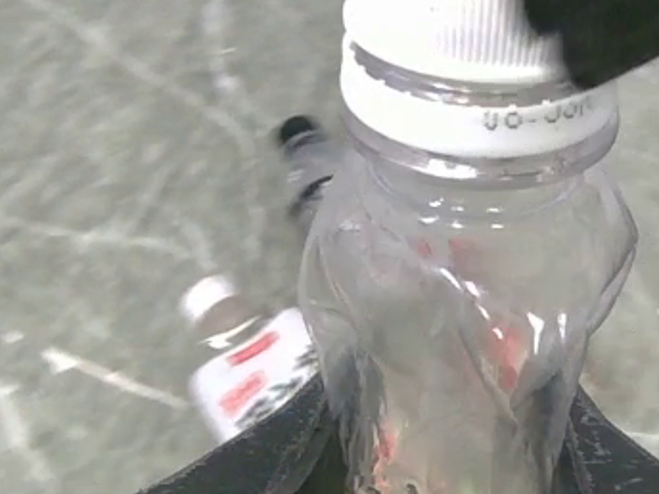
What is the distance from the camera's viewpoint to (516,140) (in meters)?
0.08

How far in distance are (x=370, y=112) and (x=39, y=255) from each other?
0.54m

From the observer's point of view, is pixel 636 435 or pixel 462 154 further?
pixel 636 435

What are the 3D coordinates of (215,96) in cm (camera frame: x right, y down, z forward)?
(-8.0, -11.1, 64.2)

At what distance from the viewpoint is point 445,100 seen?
0.08m

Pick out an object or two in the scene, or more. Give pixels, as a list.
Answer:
- clear bottle [466, 286]

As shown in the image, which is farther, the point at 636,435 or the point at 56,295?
the point at 56,295

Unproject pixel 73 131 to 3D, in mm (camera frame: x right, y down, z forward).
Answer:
(-178, -83, 641)

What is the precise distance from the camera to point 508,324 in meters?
0.10

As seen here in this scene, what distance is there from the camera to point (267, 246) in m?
0.57

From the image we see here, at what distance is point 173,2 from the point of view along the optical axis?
694mm

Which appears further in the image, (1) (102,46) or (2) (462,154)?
(1) (102,46)

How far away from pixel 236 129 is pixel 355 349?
534 mm

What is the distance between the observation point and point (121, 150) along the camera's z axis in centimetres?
62.8

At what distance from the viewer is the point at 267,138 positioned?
2.027 ft

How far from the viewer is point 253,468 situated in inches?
3.61
